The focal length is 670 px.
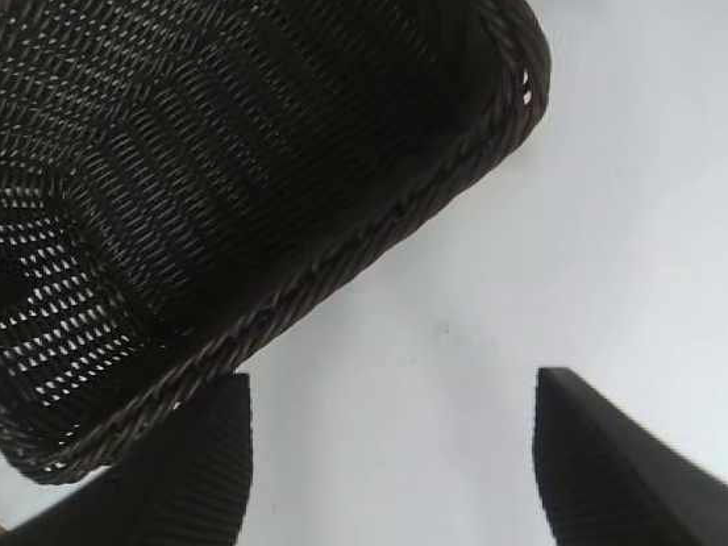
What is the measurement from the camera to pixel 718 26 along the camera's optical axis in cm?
30.2

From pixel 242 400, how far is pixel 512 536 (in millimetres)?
253

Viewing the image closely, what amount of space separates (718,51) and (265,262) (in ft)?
0.78

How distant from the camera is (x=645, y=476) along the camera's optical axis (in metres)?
0.08

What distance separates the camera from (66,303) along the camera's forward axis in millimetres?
359

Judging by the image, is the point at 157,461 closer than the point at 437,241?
Yes

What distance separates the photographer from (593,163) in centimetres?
31.8

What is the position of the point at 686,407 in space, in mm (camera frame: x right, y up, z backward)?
(147, -61, -309)

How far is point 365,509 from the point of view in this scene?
35.1 cm

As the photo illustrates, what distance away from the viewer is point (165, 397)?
27.9 centimetres

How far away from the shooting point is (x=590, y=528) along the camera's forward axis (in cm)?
9.5

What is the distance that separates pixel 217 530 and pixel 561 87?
277 mm

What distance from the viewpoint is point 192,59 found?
366 mm

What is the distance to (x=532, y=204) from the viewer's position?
1.070 ft

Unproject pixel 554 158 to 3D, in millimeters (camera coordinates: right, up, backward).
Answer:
(92, 55, -323)

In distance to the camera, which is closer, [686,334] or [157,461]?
[157,461]

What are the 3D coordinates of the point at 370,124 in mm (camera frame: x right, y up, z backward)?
(3, 75, -336)

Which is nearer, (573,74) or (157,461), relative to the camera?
(157,461)

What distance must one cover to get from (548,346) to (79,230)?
0.857ft

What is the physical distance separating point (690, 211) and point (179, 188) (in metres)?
0.26

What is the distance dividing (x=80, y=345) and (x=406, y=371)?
166mm
